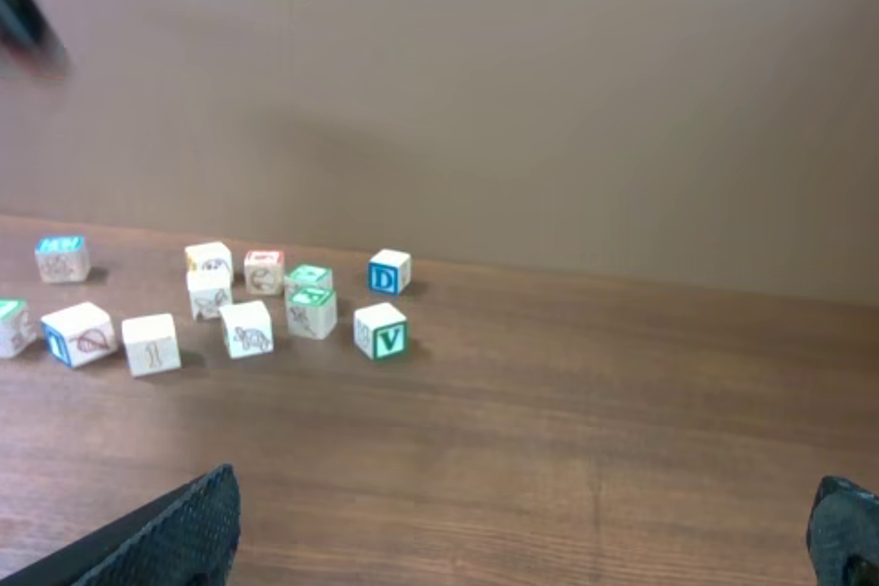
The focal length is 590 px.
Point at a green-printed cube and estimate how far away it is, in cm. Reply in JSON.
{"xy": [314, 300], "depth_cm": 45.5}
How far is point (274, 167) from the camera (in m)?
0.59
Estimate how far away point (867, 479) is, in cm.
38.8
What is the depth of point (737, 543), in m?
0.33
